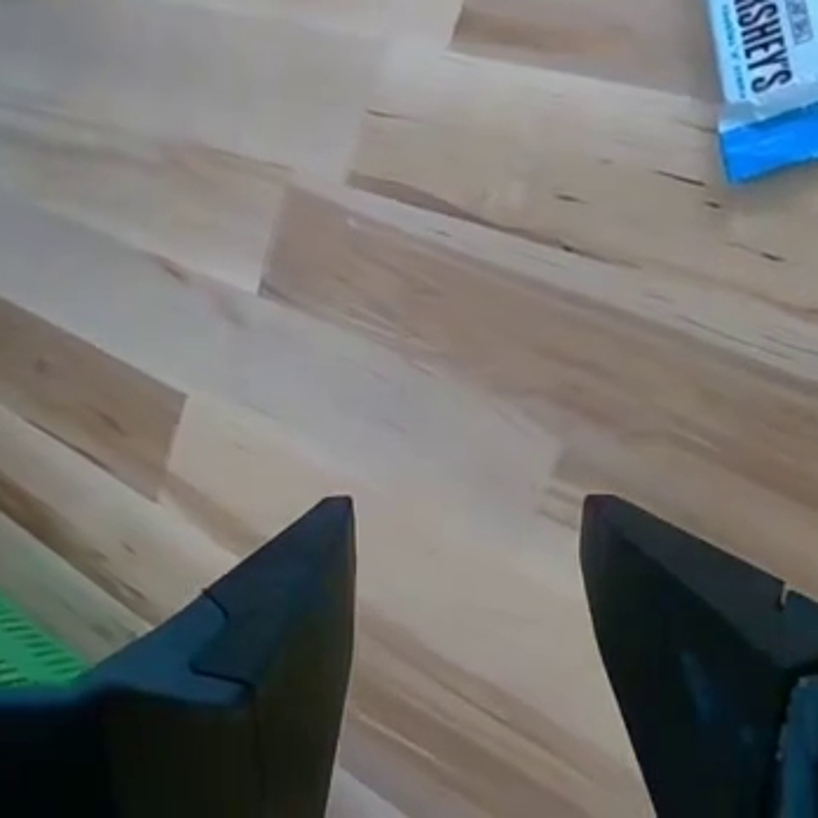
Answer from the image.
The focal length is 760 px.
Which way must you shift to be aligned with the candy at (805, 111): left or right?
Right.
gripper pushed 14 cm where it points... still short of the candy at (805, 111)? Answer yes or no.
No.
